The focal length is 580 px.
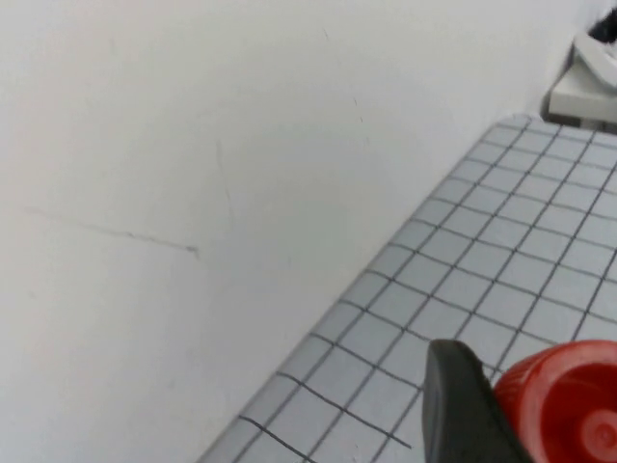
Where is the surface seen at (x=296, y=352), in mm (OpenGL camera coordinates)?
(-12, -97, -495)

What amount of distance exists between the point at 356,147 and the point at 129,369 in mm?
259

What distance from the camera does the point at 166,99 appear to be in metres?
0.32

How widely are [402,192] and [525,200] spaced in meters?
0.15

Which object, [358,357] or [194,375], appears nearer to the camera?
[194,375]

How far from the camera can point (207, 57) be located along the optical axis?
331 mm

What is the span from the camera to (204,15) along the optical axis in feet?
1.05

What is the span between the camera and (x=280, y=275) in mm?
451

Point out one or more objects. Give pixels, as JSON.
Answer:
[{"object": "red cap", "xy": [569, 400]}]

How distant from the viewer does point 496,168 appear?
0.71 m

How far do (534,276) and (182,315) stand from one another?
33.5 centimetres

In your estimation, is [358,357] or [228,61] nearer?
[228,61]

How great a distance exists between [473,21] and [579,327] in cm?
33.0

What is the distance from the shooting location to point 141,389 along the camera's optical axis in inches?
14.09

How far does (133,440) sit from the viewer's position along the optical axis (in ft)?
1.19

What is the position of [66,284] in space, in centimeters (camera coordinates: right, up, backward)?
(-12.3, -2.3, -29.5)

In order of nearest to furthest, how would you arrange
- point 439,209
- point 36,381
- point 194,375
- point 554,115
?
point 36,381
point 194,375
point 439,209
point 554,115

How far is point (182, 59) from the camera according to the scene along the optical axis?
31.7 centimetres
